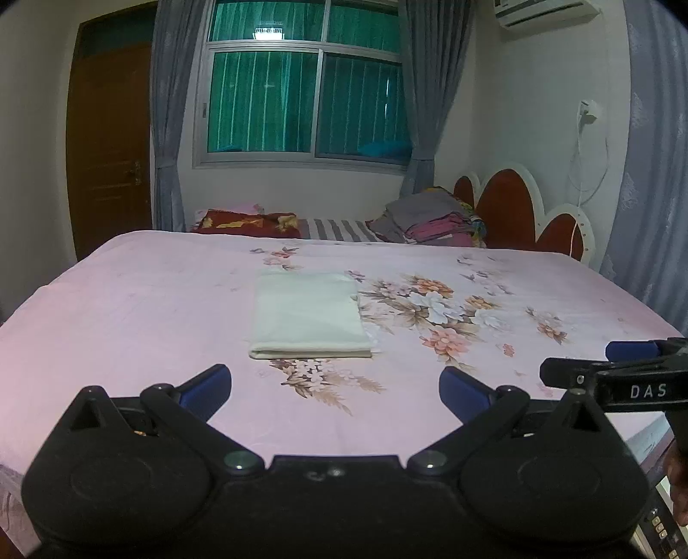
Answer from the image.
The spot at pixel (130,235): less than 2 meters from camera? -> yes
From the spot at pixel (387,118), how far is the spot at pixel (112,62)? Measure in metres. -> 2.24
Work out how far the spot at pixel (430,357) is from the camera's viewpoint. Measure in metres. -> 0.48
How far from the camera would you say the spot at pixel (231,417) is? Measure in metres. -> 0.34
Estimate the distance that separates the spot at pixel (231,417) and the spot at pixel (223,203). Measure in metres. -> 2.13
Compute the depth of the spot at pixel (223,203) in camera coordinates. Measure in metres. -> 2.18
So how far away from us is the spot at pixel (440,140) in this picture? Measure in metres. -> 2.20
